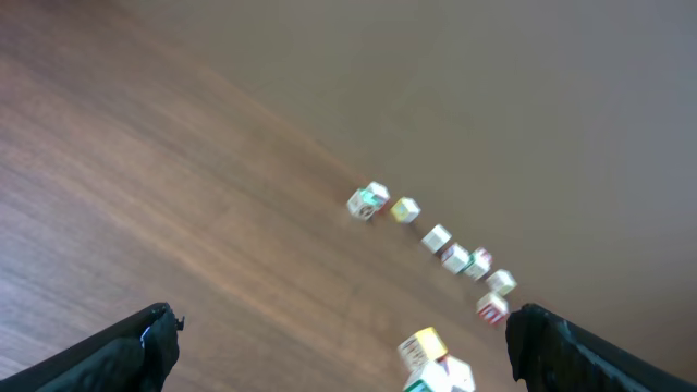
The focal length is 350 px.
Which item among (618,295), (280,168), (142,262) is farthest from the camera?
(618,295)

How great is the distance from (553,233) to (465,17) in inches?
16.19

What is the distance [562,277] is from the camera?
684 mm

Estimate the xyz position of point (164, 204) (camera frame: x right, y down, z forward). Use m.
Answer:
(-0.171, 0.007, 0.326)

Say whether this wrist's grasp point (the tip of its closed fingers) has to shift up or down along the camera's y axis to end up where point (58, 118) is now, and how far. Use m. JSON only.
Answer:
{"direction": "up", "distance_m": 0.107}

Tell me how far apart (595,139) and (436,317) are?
39.3 cm

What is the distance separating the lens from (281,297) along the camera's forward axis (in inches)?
12.89

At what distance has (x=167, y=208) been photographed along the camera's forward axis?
0.324 metres

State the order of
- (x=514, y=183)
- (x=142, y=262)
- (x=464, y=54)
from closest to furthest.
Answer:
(x=142, y=262), (x=464, y=54), (x=514, y=183)

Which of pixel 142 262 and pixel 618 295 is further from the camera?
pixel 618 295

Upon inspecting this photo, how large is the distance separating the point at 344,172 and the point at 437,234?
18.5 centimetres

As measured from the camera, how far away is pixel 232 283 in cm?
30.8

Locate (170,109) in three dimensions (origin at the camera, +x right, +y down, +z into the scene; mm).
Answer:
(-222, -109, 438)

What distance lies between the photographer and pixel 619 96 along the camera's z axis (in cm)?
53.1

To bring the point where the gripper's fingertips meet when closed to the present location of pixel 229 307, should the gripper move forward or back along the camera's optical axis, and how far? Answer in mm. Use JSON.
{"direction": "forward", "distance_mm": 193}

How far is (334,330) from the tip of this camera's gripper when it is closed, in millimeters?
259

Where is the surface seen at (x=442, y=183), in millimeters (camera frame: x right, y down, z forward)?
(169, -24, 635)

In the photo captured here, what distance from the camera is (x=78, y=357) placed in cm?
6.4

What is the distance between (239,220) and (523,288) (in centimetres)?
59.7

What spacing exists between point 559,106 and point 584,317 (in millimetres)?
451

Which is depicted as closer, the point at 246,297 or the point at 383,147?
the point at 246,297

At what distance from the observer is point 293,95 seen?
23.72 inches

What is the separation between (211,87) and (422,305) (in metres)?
0.444

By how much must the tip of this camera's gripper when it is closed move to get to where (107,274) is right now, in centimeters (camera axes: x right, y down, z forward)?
(-17.1, 2.2, 15.4)

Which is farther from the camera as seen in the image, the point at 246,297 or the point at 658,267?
the point at 658,267

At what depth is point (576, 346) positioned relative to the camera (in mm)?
71

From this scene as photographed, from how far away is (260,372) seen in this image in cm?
26.4
